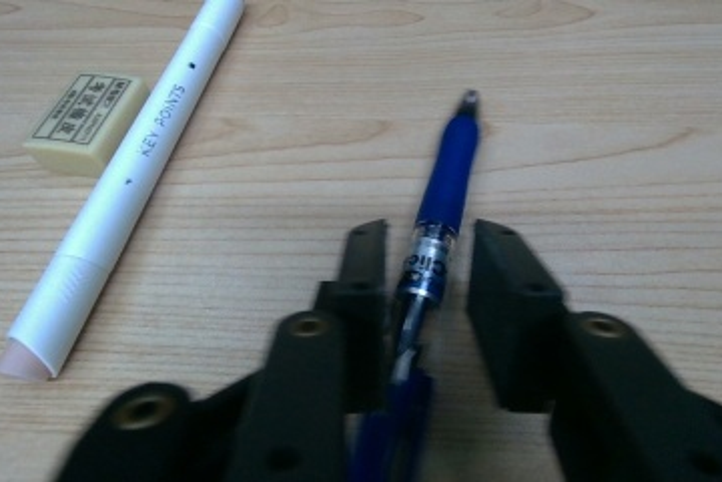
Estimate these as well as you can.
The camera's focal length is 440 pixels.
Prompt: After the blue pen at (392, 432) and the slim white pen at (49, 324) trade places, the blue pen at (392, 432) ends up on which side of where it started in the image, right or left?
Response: Left.

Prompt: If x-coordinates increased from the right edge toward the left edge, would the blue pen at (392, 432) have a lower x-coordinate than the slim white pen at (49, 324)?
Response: Yes.

